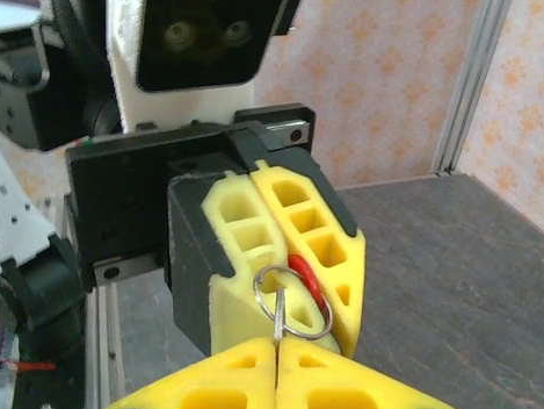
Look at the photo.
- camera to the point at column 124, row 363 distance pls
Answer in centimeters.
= 52.4
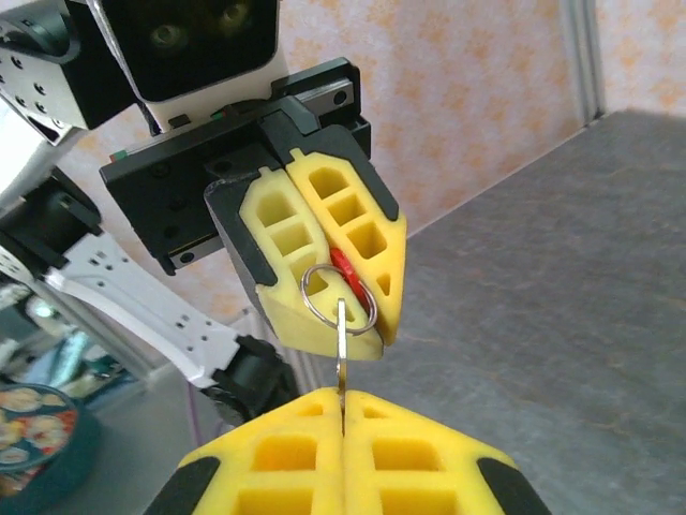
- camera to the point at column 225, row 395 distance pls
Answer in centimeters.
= 45.9
